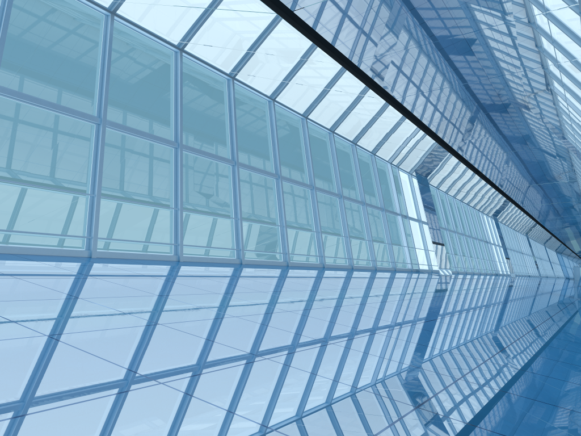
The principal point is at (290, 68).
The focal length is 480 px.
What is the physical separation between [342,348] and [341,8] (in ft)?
12.9

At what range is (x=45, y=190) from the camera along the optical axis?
5368 cm

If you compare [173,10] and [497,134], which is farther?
[497,134]

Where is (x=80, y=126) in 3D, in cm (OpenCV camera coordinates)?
(-2422, 677, 5550)

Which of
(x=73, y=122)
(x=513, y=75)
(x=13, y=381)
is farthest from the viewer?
(x=73, y=122)

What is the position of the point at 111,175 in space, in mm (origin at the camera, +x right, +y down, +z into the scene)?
(-19485, 11631, 52288)

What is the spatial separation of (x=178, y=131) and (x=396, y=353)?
7338 mm

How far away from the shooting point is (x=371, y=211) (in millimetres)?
37276

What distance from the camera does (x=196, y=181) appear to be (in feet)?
154

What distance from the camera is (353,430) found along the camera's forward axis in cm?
219

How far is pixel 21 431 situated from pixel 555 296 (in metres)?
19.9

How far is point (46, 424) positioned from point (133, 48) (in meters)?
58.4

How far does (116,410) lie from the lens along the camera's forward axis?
202 cm

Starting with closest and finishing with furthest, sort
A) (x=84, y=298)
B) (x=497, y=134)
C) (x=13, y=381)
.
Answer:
(x=13, y=381) < (x=84, y=298) < (x=497, y=134)

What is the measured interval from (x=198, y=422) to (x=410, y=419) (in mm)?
1116

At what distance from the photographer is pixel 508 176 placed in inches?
659

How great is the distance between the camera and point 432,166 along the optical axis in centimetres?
1825

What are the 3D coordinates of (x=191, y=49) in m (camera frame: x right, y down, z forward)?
(-2.22, -0.43, 10.77)

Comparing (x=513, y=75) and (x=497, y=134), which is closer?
(x=513, y=75)

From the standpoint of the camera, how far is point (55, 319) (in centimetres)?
340

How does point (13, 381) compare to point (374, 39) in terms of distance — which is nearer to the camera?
point (13, 381)

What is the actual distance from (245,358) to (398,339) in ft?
6.80

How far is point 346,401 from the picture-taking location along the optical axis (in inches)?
101
